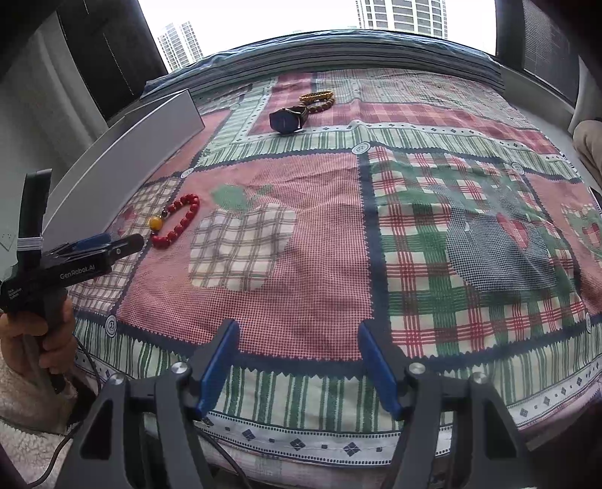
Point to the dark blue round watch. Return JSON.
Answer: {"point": [286, 120]}
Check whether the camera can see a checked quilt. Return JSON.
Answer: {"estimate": true}
